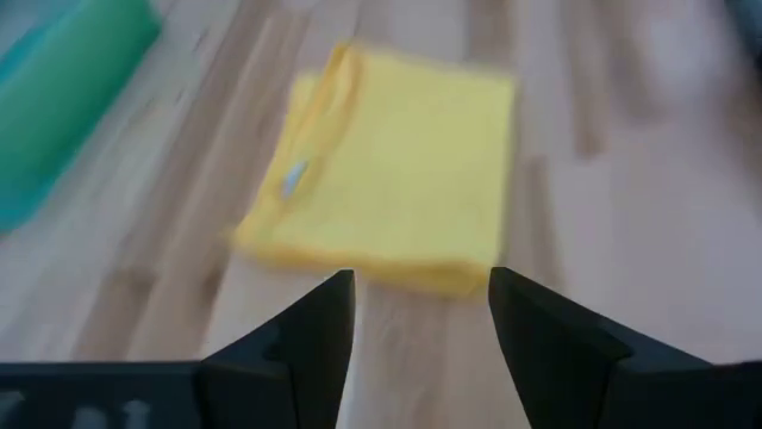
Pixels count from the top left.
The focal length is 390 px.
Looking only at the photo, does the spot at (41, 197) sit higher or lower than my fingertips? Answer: Higher
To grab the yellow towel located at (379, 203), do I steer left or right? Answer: Left
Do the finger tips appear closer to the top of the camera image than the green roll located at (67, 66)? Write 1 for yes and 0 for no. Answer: 0
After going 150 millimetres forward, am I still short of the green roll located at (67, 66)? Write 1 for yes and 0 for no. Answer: 1
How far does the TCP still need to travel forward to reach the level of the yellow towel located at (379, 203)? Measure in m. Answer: 0.124 metres
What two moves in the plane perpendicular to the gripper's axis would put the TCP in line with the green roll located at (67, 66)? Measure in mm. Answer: Left: 257 millimetres, up: 65 millimetres
